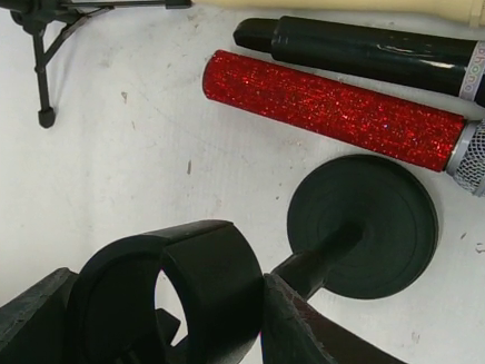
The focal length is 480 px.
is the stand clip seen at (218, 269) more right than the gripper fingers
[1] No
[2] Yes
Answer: 2
